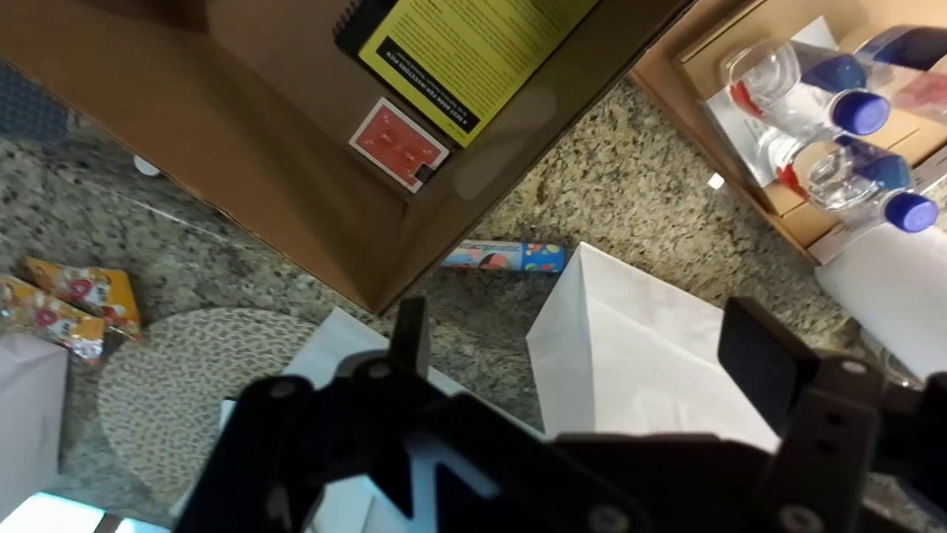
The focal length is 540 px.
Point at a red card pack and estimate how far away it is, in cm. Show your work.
Pixel: (399, 144)
Edge pixels: (381, 169), (416, 124)
Size in the image = √((416 − 381)² + (169 − 124)²) = 57 px
Physical size ≈ 6.5 cm
Depth = focal length × physical size / size in the image = 540 × 6.5 / 57 = 61.6 cm
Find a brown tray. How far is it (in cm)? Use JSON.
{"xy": [681, 92], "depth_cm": 58.1}
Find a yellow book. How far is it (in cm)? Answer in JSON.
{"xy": [474, 56], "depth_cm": 52.8}
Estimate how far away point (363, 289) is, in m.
0.425
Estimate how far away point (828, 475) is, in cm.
7.9
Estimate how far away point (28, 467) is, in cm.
63.6
